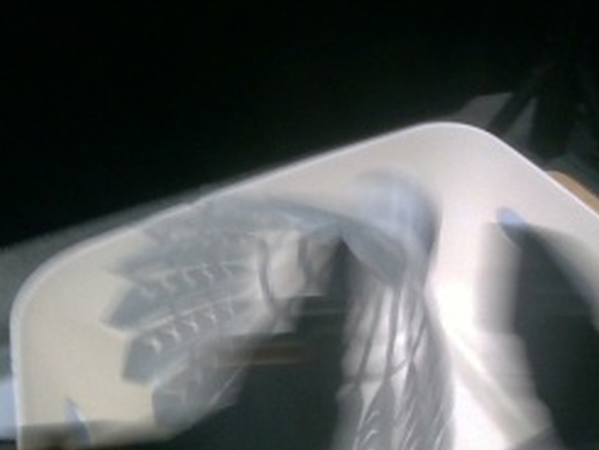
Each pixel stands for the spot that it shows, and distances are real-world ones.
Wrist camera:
The Euclidean distance from the spot at pixel (169, 106) to the spot at pixel (20, 160) measures 0.3 m.
The straight-line distance between the spot at pixel (397, 67) and the spot at pixel (30, 162) is 0.9 m.
The spot at pixel (169, 106) and the spot at pixel (487, 103) differ in depth, and the closer of them is the spot at pixel (169, 106).
